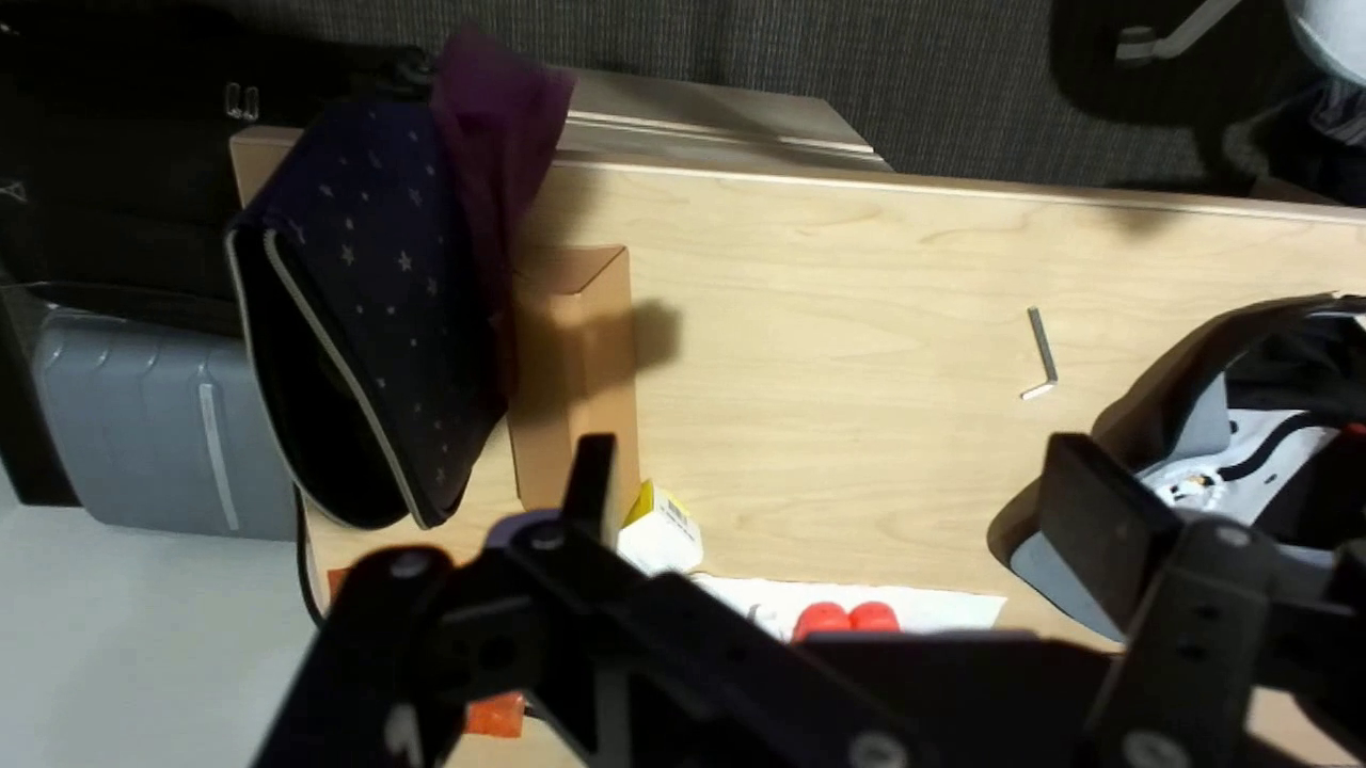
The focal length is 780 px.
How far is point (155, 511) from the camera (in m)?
1.141
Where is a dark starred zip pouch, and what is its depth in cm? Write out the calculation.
Pixel: (367, 329)
Edge pixels: (319, 119), (409, 513)
Size in pixels = √((409 - 319)² + (513 - 119)²) = 404 px
Physical size ≈ 16.6 cm
Distance = focal length × physical size / size in pixels = 780 × 16.6 / 404 = 32.0 cm
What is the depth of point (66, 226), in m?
0.921
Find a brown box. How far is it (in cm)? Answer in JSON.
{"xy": [571, 284], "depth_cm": 36.9}
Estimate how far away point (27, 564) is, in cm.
115.9
